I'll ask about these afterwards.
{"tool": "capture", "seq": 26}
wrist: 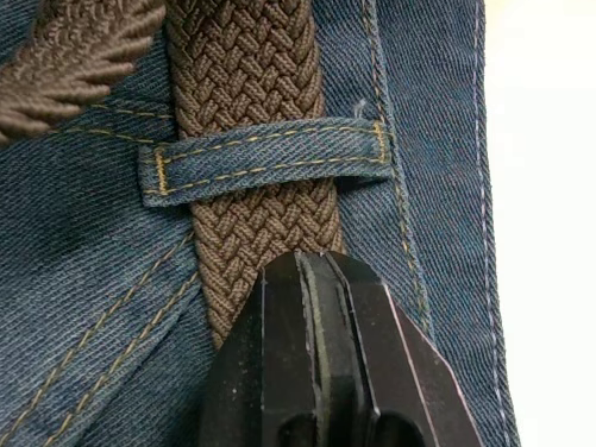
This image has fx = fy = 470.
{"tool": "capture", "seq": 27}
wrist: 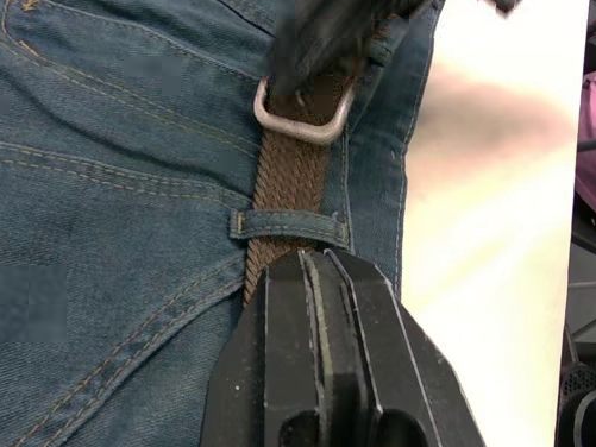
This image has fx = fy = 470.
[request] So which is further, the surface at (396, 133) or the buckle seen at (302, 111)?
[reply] The surface at (396, 133).
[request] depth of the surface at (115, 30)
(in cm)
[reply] About 21.0 cm.
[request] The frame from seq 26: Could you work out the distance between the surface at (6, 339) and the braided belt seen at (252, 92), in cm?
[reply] About 6.4 cm.
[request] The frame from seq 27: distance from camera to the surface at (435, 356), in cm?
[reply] About 6.4 cm.
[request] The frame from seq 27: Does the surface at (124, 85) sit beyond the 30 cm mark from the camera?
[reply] No.
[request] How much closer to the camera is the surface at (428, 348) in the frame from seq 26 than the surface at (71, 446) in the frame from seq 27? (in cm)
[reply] 6.5 cm.
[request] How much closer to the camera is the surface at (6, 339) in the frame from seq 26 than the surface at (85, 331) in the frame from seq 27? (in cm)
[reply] 6.8 cm.
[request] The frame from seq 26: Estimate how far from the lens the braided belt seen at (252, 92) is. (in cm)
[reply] About 9.5 cm.
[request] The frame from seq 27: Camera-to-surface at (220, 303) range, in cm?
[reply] About 16.9 cm.
